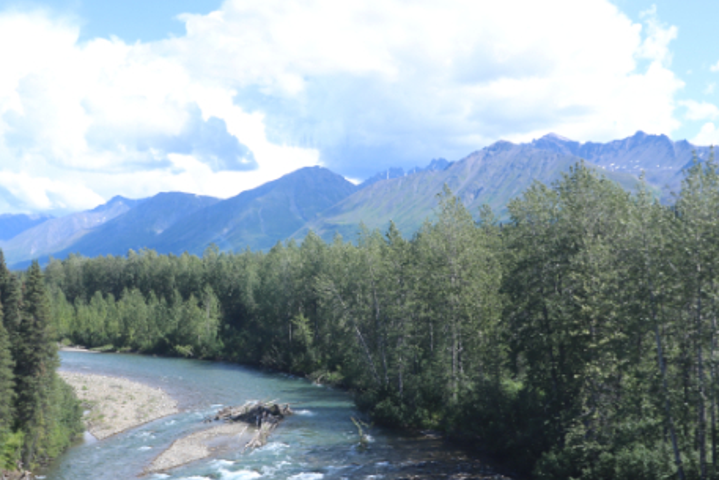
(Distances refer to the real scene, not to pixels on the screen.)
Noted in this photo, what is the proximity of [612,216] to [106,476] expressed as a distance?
36.7 m

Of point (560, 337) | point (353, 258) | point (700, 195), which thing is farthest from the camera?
point (353, 258)

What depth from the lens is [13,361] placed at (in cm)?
3852

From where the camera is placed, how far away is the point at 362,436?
4086 centimetres

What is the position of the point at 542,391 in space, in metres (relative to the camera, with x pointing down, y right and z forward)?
(10.17, 12.23, 36.47)

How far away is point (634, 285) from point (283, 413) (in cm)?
3541

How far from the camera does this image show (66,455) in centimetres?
4195

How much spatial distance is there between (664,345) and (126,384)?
214ft

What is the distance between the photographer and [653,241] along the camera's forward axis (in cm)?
2439

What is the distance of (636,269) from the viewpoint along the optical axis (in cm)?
2546

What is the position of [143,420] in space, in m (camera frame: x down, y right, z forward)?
(17.77, -21.09, 52.58)

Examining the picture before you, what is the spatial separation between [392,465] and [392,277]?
21.3 meters

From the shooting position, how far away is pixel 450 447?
40.0 meters

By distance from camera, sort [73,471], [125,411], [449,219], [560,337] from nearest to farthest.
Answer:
[560,337] < [73,471] < [449,219] < [125,411]

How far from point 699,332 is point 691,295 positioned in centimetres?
159

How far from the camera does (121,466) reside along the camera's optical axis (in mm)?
38445

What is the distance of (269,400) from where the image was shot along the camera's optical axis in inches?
2259

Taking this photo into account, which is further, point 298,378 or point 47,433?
point 298,378

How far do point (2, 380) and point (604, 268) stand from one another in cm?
3881

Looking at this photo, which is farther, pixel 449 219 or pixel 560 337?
pixel 449 219

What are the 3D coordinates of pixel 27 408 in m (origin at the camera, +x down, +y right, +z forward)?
(12.31, -24.19, 39.09)

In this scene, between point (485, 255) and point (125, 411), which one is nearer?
point (485, 255)

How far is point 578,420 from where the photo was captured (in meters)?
30.7
